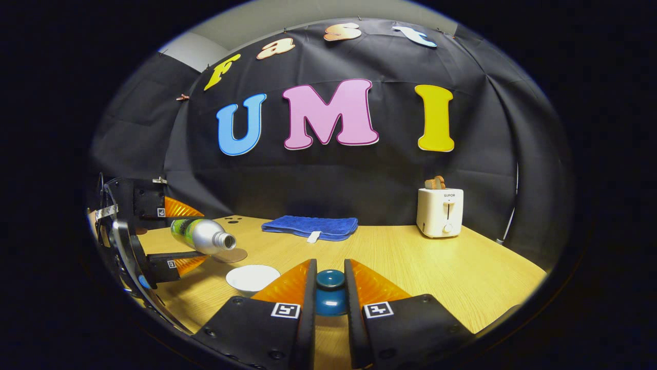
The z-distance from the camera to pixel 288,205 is seventy-six centimetres.
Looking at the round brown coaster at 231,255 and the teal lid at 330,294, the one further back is the round brown coaster.
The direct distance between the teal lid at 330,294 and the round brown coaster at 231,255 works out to thirty-eight centimetres.
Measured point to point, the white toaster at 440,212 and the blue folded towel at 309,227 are forty-six centimetres apart.
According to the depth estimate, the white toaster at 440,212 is thirty-eight centimetres from the camera.
